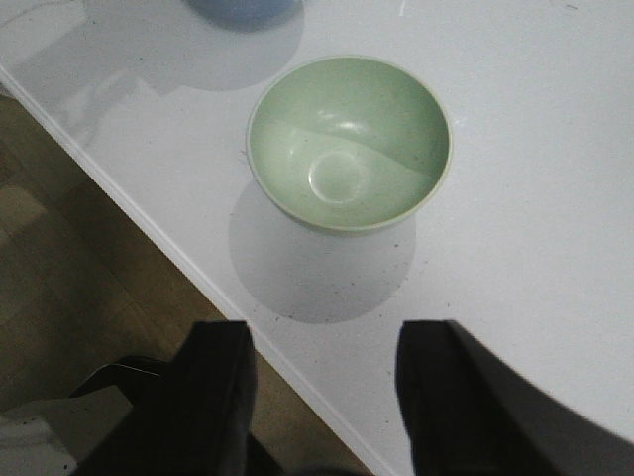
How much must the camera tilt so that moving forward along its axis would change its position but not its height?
68°
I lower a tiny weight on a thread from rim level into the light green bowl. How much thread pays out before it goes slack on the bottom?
5.3 centimeters
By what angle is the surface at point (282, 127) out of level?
60°
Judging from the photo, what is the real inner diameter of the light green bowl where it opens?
12.2 centimeters
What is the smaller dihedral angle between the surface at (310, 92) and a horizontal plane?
68°
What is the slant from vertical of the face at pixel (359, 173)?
75°
